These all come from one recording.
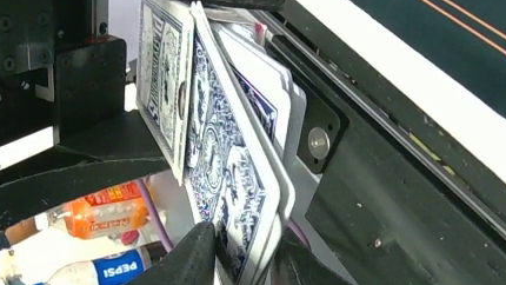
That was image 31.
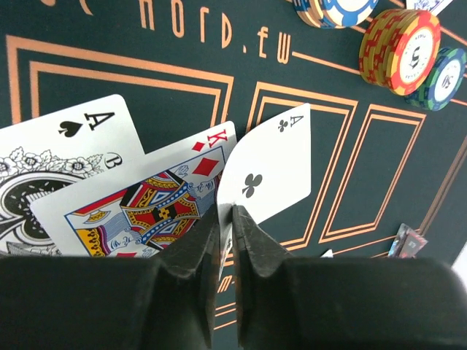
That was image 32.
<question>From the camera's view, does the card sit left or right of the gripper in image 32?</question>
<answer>Left</answer>
